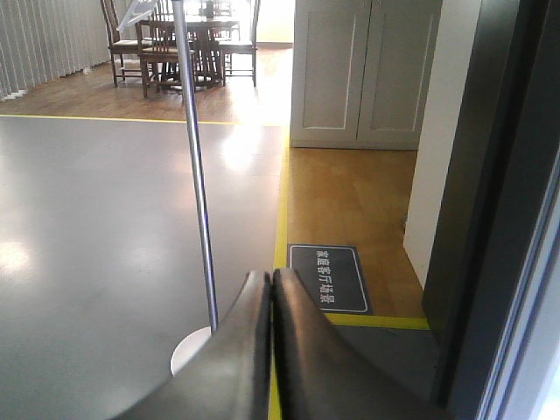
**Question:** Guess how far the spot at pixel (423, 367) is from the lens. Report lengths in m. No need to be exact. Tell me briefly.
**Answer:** Looks like 1.3 metres.

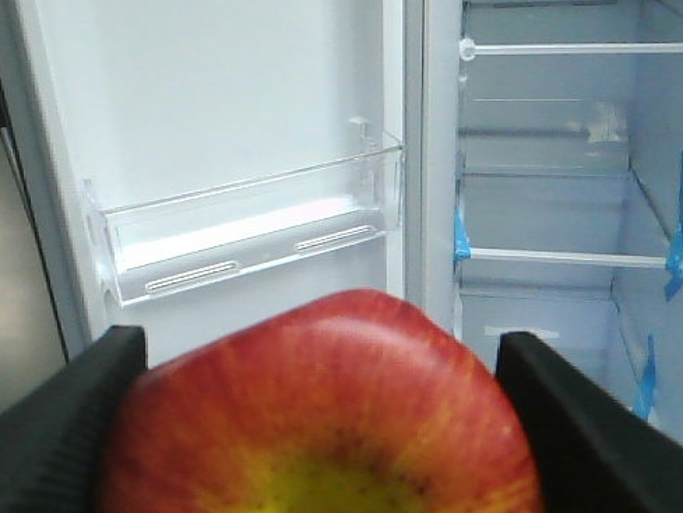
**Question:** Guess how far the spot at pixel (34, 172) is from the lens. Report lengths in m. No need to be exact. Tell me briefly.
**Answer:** Looks like 0.5 metres.

